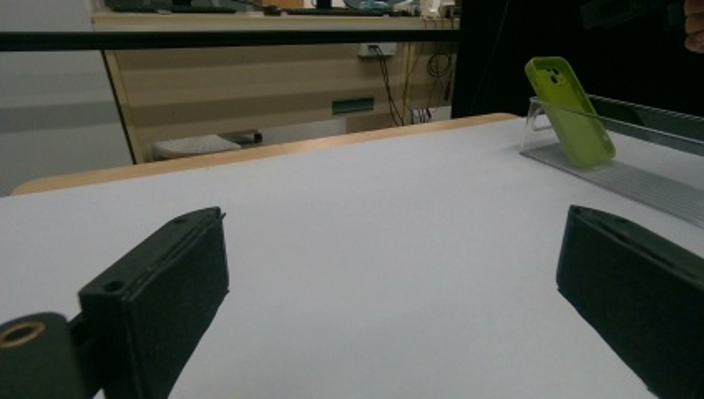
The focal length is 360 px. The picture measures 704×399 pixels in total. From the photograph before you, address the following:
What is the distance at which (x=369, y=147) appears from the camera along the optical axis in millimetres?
495

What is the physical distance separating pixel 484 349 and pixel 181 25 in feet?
4.438

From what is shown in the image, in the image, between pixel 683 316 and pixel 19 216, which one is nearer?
pixel 683 316

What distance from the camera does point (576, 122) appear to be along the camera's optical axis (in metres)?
0.407

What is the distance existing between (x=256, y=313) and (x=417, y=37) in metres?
1.262

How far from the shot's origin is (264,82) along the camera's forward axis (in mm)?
1427

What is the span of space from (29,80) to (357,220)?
1299 millimetres

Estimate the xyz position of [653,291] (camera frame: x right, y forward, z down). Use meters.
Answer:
(0.059, 0.070, 0.018)

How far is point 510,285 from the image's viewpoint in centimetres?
25.3

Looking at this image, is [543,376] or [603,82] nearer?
[543,376]

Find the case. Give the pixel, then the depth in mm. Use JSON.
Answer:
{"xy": [573, 113], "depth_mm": 407}

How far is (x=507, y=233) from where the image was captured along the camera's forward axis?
1.024 feet

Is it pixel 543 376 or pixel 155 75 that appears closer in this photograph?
pixel 543 376

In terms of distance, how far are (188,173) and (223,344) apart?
0.256m

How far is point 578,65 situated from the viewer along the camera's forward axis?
1.078 m

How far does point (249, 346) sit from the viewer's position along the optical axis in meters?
0.204

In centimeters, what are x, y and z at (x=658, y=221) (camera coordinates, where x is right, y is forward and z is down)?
(28.6, 33.4, 2.1)

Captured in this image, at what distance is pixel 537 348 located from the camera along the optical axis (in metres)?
0.206
